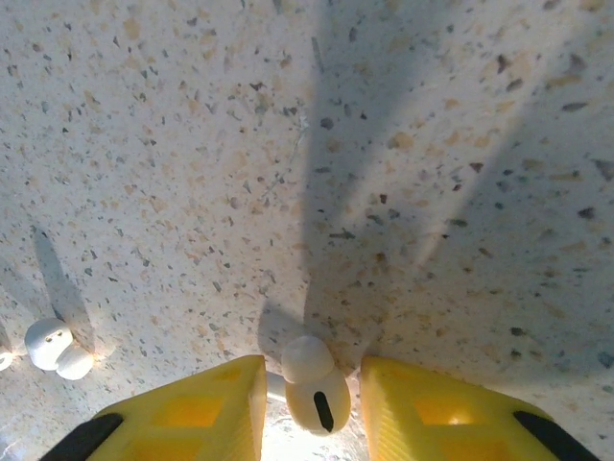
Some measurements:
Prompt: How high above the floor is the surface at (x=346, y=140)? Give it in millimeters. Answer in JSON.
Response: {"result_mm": 0}

